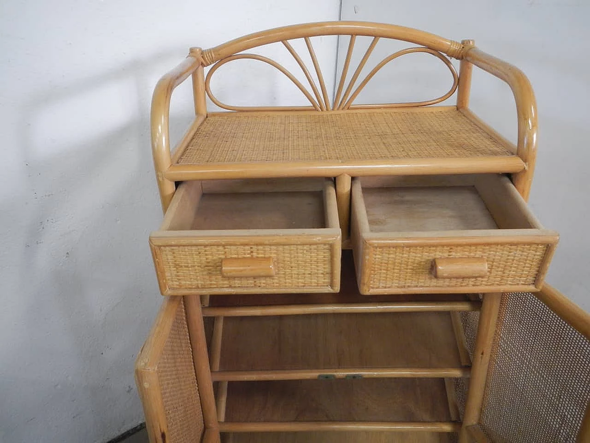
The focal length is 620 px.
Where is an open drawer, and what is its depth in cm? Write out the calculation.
Location: (446, 236)
Endpoints: (351, 227), (554, 245)
Span in the image = √((554 − 351)² + (245 − 227)²) = 204 px
Real span ≈ 29.4 cm
Depth = focal length × real span / span in the image = 620 × 29.4 / 204 = 89.4 cm
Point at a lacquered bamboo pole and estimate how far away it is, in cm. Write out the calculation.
Location: (343, 167)
Endpoints: (163, 173), (523, 164)
Span in the image = √((523 − 163)² + (173 − 164)²) = 360 px
Real span ≈ 54.8 cm
Depth = focal length × real span / span in the image = 620 × 54.8 / 360 = 94.4 cm
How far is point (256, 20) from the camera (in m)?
1.359
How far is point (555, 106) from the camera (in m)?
1.313
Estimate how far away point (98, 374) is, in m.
1.398
